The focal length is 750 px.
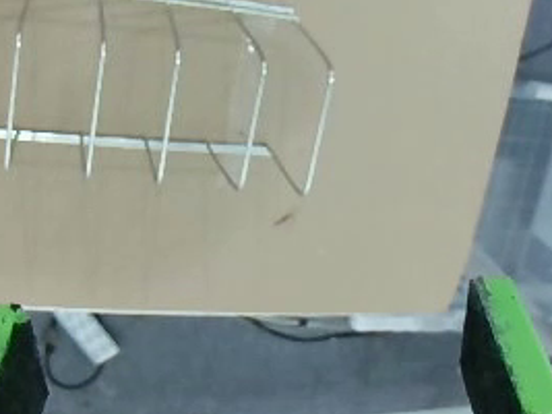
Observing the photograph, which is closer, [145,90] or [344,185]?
[145,90]

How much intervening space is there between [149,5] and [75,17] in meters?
0.042

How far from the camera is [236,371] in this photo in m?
1.643

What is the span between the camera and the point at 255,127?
0.451 m

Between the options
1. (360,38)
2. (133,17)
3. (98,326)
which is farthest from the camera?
(98,326)

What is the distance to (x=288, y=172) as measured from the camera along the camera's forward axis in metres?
0.469

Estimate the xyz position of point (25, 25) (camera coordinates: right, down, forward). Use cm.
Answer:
(-13.9, -9.9, 39.3)

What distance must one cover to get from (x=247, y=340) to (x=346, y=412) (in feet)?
1.148

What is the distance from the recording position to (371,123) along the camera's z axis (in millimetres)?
468

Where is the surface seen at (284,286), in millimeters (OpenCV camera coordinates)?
(6, 53, 504)

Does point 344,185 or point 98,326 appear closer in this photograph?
point 344,185

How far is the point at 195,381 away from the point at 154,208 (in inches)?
48.71

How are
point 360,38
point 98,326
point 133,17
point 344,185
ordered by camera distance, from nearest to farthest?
point 133,17 < point 360,38 < point 344,185 < point 98,326

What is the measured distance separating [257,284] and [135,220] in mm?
95

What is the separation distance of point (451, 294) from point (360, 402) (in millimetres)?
1295

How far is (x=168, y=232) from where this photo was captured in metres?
0.467

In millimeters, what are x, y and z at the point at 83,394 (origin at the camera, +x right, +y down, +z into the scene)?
(-415, 411, 1573)

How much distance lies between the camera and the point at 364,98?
0.460 metres

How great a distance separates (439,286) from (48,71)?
309mm

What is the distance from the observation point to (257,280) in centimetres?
49.7

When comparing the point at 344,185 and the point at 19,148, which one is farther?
the point at 344,185

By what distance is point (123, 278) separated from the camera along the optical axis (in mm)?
473

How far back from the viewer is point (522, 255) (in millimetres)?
1640
